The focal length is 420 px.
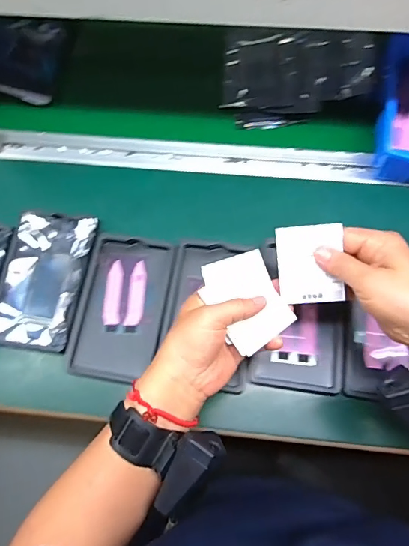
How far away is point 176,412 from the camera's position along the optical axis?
34.6cm

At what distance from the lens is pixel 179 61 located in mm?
549

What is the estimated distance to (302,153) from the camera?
53.4 centimetres

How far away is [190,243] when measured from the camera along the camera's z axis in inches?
18.92

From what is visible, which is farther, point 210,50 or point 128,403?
point 210,50

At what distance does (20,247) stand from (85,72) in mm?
249

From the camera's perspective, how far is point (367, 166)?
0.515 m

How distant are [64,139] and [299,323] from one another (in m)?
0.380

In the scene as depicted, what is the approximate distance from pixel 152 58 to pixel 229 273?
335 mm

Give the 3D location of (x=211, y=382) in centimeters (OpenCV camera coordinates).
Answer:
(0.6, 9.3, 35.7)

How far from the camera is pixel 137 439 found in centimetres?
33.5

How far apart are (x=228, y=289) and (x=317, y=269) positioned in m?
0.081

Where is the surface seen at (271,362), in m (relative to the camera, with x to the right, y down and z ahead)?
(0.071, 0.094, 0.445)

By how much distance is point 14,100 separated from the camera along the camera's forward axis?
1.800 ft

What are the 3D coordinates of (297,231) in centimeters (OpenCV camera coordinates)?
(8.2, -3.7, 37.5)

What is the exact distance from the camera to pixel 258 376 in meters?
0.438

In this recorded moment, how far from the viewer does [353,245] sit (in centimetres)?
35.8

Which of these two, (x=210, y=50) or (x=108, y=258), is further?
(x=210, y=50)

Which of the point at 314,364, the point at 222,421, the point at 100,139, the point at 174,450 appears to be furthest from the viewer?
the point at 100,139

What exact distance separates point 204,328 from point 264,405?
0.217 metres

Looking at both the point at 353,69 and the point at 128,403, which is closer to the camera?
the point at 128,403

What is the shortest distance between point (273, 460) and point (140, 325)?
0.265 metres

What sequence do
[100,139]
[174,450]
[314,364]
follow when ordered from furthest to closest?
[100,139] > [314,364] > [174,450]
